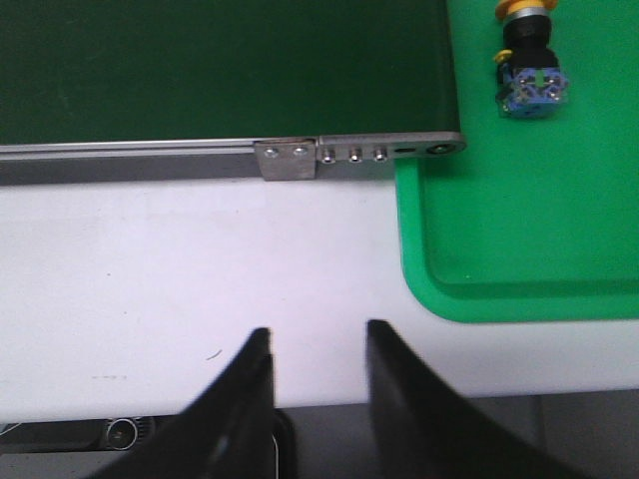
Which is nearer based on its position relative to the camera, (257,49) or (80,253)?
(257,49)

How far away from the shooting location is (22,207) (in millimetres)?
317

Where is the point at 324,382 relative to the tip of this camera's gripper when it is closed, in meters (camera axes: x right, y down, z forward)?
(0.002, 0.062, 0.183)

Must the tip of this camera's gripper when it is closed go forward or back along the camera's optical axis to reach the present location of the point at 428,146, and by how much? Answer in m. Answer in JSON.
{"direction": "forward", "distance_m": 0.152}

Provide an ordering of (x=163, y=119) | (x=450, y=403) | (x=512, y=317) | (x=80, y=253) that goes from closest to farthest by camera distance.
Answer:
(x=450, y=403)
(x=163, y=119)
(x=512, y=317)
(x=80, y=253)

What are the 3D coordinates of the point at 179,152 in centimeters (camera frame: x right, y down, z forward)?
(-7.3, -4.0, 26.2)

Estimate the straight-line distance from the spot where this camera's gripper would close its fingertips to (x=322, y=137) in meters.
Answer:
0.163

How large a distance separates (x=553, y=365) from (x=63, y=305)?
0.998ft

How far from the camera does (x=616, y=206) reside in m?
0.327

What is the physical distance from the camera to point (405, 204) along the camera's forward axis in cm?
29.5

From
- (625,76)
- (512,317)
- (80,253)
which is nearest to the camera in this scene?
(512,317)

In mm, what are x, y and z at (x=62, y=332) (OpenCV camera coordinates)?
(-155, 64, 303)

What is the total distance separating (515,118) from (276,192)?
0.557ft

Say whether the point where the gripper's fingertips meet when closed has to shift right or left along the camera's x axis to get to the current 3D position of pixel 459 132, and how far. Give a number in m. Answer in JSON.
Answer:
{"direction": "right", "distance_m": 0.074}

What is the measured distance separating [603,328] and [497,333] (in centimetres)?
6.6

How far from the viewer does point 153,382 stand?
297mm

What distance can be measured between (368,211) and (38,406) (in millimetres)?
233

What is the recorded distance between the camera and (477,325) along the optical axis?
306mm

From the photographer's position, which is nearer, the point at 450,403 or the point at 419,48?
the point at 450,403

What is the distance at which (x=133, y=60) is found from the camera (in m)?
0.262

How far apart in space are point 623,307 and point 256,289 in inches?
8.53

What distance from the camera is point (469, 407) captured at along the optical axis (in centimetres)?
7.8

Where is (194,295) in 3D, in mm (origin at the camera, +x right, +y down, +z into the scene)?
(-76, 43, 308)

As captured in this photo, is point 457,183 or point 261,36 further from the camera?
point 457,183

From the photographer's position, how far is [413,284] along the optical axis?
286 millimetres

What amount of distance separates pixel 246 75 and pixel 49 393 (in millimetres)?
219

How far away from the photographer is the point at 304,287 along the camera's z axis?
311mm
